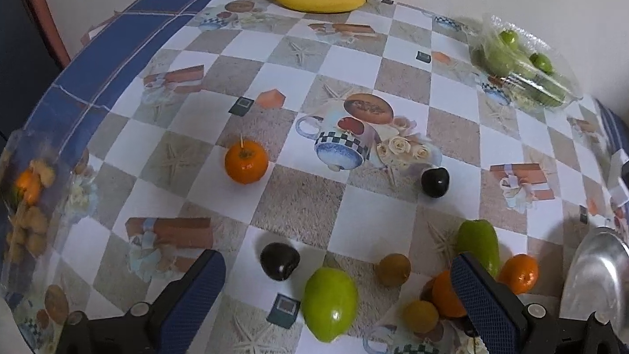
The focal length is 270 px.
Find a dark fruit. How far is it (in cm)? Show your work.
Position in the image: (280, 258)
Endpoints: (264, 248), (293, 271)
Apparent size = √((293 − 264)² + (271 − 248)²) = 37 px
Actual size ≈ 2.7 cm
Depth = focal length × actual size ÷ apparent size = 270 × 2.7 ÷ 37 = 19.7 cm
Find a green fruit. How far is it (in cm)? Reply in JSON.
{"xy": [329, 302], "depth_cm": 16.0}
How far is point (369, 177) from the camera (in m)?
0.24
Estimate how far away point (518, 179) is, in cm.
25.7
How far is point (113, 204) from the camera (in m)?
0.20
